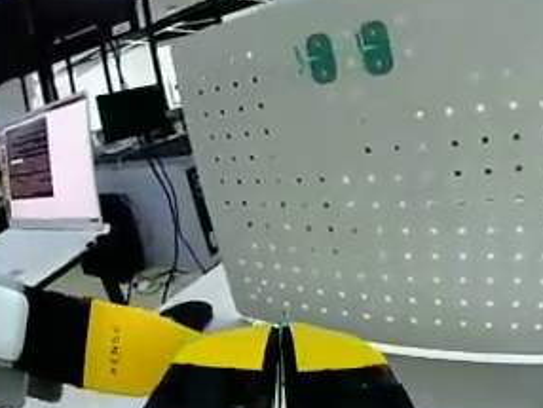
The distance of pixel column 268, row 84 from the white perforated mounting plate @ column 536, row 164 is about 25 centimetres.
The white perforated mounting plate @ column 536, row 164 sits 26 centimetres from the camera.
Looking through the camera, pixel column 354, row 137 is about 34 centimetres away.
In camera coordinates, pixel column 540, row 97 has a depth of 24 centimetres.
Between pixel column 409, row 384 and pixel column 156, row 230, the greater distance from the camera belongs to pixel column 156, row 230.
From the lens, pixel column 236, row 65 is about 38 centimetres away.
